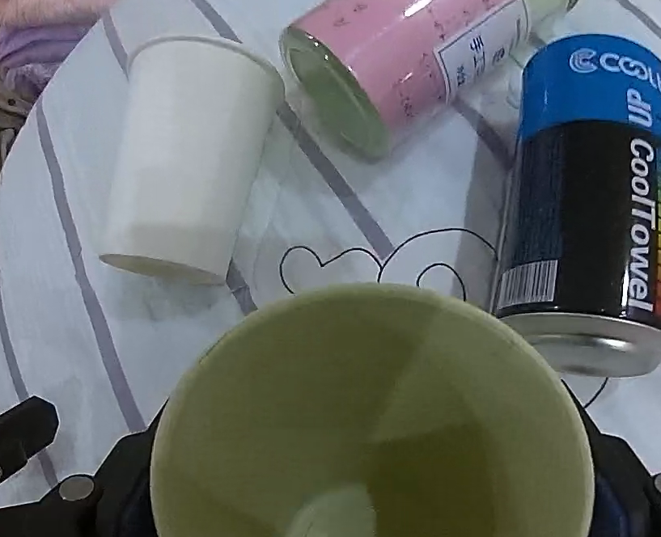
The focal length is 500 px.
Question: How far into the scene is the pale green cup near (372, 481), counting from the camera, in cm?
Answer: About 11.9 centimetres.

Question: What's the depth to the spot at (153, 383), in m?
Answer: About 0.197 metres.

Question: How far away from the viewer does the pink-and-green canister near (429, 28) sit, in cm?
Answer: About 16.6 centimetres.

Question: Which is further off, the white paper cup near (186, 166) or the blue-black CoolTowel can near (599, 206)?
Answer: The white paper cup.

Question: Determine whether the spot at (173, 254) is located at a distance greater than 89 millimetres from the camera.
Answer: Yes.

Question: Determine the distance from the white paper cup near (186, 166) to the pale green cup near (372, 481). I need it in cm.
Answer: About 12.2 centimetres.

